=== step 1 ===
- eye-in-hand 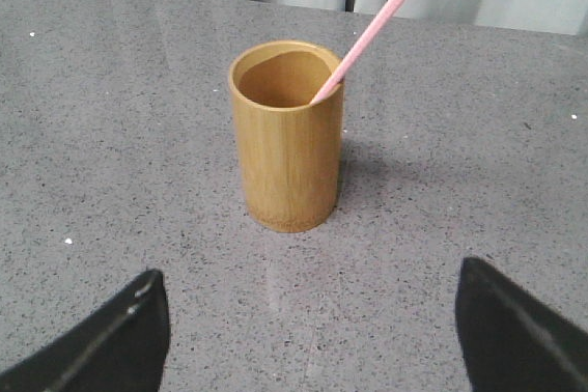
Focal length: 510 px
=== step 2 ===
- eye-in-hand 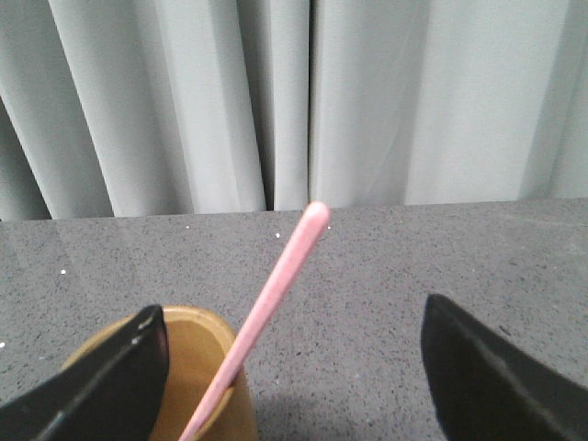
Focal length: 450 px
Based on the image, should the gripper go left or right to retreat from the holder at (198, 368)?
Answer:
Right.
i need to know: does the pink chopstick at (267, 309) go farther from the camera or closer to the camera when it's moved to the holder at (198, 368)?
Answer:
Farther.
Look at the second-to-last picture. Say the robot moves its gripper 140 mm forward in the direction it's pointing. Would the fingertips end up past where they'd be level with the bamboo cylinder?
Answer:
No.
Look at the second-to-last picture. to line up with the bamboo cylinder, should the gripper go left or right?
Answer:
Left.
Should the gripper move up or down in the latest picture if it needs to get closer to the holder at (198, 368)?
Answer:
Down.
